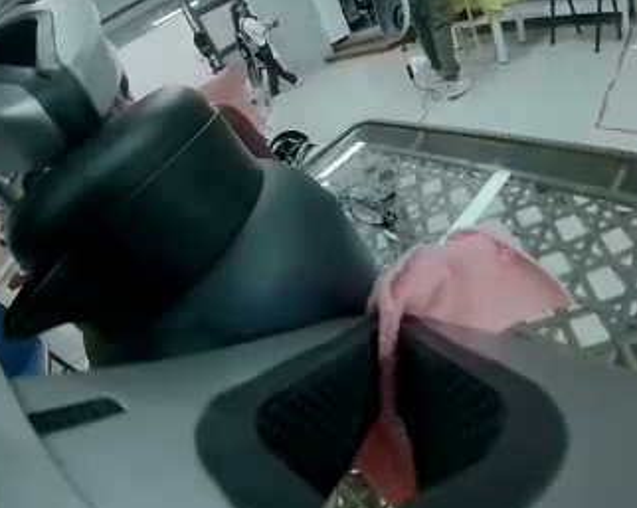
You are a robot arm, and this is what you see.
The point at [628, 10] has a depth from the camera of 992 millimetres.
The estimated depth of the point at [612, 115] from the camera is 870 millimetres.
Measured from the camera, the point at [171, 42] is 4169 millimetres away.
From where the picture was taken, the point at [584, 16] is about 1338 millimetres away.
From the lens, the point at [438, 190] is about 331 millimetres away.
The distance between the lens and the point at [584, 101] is 1011 millimetres.
